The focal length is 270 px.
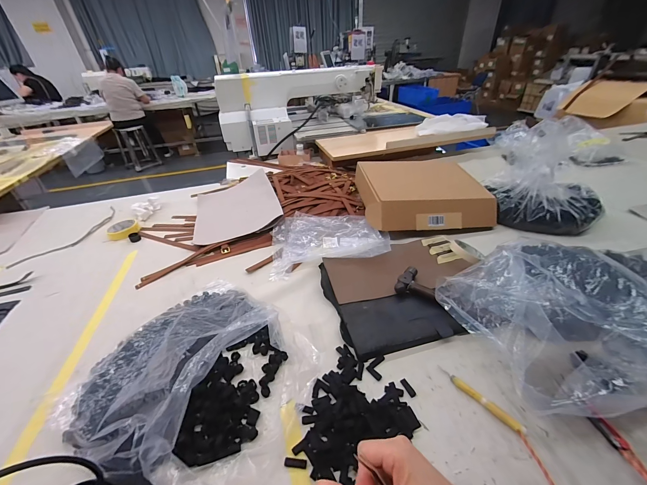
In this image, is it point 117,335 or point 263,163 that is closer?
point 117,335

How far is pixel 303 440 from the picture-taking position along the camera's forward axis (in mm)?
384

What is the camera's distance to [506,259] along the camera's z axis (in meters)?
0.579

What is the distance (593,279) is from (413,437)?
437 millimetres

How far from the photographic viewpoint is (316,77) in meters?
1.571

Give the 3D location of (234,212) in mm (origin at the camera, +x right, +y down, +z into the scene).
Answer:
(-294, -99, 904)

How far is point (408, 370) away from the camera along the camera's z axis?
466 millimetres

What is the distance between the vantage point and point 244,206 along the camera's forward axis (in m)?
0.926

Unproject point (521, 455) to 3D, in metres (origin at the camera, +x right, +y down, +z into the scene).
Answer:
(0.264, 0.284, 0.364)

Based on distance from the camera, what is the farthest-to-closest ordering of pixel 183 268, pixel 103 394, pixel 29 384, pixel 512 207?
pixel 512 207 → pixel 183 268 → pixel 29 384 → pixel 103 394

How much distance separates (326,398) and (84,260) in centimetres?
77.5

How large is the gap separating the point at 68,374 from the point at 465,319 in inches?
28.47

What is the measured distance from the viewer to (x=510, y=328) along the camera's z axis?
46.2 cm

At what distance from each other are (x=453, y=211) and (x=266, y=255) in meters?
0.578

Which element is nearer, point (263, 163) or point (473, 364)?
point (473, 364)

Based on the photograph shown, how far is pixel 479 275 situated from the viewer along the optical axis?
23.07 inches

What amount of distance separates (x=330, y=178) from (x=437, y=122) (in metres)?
0.829

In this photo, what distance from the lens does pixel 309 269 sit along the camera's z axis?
678 millimetres

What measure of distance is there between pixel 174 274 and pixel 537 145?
115.1cm

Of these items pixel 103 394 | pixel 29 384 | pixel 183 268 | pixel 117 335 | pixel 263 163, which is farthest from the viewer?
pixel 263 163

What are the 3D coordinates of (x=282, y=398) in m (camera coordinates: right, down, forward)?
(-0.064, 0.244, 0.427)

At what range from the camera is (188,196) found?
3.543 ft
